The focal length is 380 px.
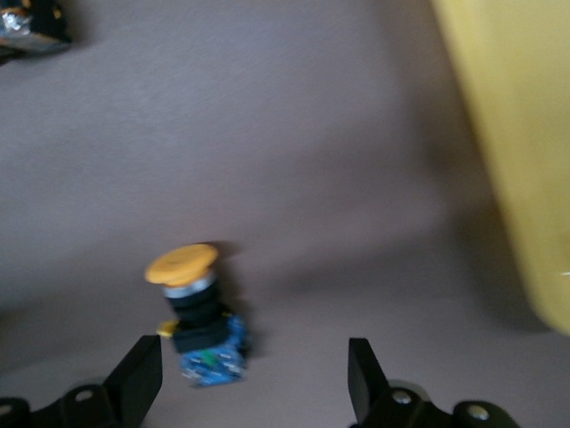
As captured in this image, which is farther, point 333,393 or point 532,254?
point 333,393

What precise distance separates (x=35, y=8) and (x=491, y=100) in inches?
8.41

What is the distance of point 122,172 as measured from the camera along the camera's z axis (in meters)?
0.219

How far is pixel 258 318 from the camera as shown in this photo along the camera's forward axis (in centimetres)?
23.7

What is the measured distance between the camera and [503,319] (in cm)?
22.2

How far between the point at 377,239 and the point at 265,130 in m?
0.088

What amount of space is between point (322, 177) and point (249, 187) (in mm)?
41

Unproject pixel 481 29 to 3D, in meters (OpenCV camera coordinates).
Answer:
(0.083, -0.078, 0.160)

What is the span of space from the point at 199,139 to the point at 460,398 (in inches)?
8.88

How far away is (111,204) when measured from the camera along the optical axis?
22.5 centimetres

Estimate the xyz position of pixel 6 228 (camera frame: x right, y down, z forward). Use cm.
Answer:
(-17.5, 0.9, 23.5)

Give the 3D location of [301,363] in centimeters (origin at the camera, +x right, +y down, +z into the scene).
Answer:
(1.1, 9.6, 24.3)

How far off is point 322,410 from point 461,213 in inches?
6.12

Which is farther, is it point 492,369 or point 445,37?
point 492,369

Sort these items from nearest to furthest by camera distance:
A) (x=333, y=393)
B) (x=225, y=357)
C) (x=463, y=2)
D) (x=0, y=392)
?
(x=463, y=2)
(x=225, y=357)
(x=333, y=393)
(x=0, y=392)

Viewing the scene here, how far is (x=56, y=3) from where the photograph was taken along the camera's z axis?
0.636 feet

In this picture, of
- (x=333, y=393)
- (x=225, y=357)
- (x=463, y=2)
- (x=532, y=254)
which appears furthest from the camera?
(x=333, y=393)

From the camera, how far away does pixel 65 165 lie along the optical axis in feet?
0.724

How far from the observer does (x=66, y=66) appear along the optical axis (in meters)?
0.206

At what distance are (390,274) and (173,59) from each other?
0.170 metres

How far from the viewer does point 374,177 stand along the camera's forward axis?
8.19 inches

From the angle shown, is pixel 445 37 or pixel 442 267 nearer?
pixel 445 37

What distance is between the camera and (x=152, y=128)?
211mm
